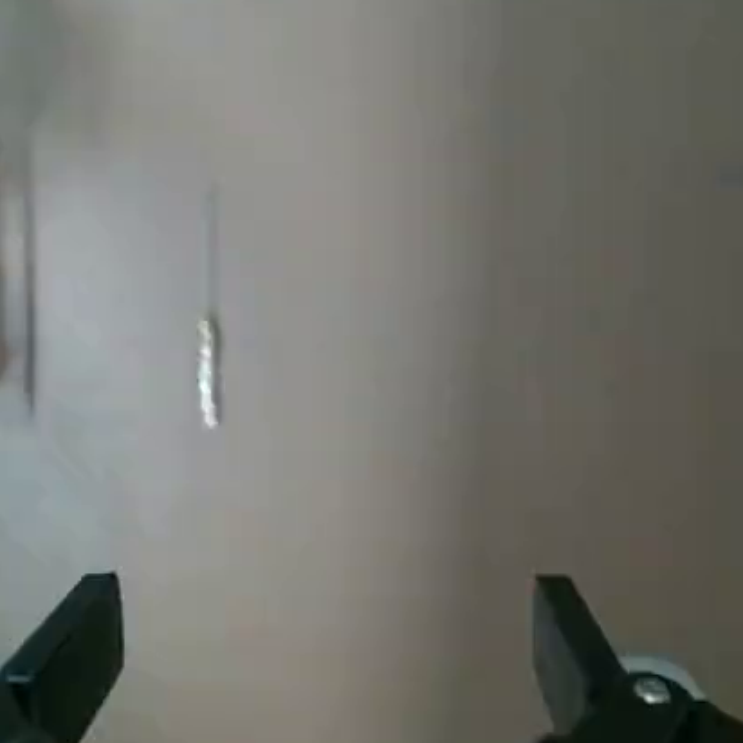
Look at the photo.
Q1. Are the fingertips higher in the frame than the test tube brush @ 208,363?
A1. No.

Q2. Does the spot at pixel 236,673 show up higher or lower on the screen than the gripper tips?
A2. The spot at pixel 236,673 is lower in the picture.

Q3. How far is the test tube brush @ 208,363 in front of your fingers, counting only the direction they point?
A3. Around 42.3 cm to go.

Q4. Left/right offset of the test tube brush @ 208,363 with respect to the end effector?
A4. Probably 12.9 cm left.

